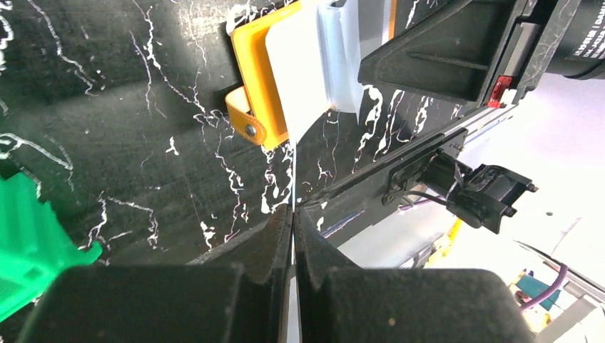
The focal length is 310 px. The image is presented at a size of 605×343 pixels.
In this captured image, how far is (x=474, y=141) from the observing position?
1.981ft

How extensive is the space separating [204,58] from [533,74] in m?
0.200

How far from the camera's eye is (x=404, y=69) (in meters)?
0.209

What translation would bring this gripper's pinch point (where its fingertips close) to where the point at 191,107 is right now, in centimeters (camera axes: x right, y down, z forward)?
(-7.2, -6.5, 6.7)

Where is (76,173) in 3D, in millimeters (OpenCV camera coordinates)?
(-140, -1, 193)

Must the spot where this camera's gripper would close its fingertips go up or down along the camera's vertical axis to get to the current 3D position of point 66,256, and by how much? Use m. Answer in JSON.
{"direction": "down", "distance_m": 0.025}

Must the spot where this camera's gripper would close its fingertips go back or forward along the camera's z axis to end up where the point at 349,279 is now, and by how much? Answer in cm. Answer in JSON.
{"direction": "back", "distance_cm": 11.7}

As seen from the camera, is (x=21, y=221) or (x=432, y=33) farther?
(x=432, y=33)

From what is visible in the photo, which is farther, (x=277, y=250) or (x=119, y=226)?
(x=119, y=226)

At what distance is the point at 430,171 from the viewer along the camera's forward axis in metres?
0.496

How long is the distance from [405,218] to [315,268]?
58.4 centimetres

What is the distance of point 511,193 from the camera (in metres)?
0.408

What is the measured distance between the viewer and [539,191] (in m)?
0.403

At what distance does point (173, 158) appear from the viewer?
23.0 cm

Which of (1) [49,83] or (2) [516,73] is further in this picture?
(2) [516,73]

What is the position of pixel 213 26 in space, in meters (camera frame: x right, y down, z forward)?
(-0.053, -0.094, 0.195)

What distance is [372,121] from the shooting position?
14.15 inches

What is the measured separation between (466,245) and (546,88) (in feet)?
2.046

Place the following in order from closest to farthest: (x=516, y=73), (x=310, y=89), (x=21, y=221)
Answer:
(x=21, y=221) → (x=516, y=73) → (x=310, y=89)

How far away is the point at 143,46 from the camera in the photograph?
17.7 cm

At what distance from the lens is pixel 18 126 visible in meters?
0.163

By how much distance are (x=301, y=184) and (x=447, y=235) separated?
2.430 feet

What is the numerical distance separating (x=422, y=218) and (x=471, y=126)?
0.229 meters

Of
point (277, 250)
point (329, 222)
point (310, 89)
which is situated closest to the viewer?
point (277, 250)

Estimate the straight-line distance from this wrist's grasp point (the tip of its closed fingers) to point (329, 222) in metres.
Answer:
0.293

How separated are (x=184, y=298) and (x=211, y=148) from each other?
0.224 metres

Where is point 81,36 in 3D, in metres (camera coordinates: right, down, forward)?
(-0.112, -0.071, 0.158)
